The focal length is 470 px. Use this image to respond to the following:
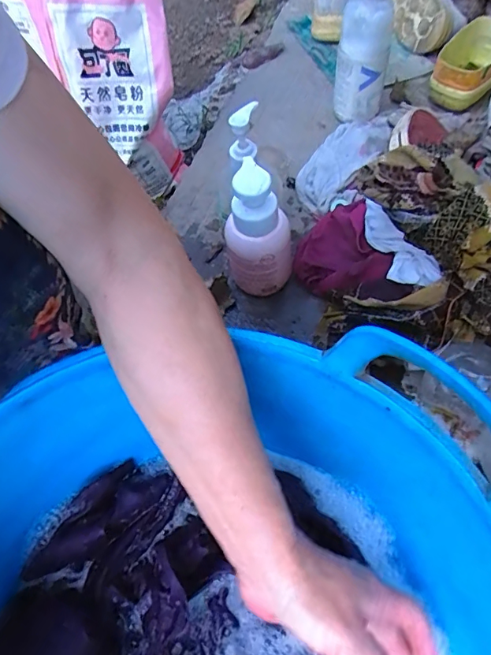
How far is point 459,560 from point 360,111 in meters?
0.557

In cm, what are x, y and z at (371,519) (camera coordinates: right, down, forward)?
(9.4, 14.3, 35.2)

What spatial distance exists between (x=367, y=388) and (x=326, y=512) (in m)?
0.131

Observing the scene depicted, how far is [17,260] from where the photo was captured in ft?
0.637

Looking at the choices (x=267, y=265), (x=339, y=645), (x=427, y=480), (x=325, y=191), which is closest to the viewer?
(x=339, y=645)

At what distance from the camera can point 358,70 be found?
0.581 metres

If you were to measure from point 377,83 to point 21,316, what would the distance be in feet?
1.908

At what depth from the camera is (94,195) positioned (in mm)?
208

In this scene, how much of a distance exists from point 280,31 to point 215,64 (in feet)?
0.448

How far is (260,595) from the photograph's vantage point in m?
0.278

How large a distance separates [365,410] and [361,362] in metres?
0.041

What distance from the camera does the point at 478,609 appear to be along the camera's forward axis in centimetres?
28.6

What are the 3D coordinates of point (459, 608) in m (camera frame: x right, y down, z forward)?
(0.137, 0.180, 0.302)

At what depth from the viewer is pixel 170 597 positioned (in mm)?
333

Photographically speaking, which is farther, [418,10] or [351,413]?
[418,10]

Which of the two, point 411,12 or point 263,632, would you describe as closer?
point 263,632

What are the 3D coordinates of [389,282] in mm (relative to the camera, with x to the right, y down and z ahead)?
(137, -43, 438)

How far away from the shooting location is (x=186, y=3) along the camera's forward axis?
3.325 ft

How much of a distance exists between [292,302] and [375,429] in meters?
0.265

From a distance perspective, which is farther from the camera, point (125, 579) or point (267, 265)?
point (267, 265)

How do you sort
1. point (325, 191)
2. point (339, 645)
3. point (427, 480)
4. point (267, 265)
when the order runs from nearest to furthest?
1. point (339, 645)
2. point (427, 480)
3. point (267, 265)
4. point (325, 191)

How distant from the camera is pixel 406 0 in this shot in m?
0.705

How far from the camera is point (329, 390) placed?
31.6cm
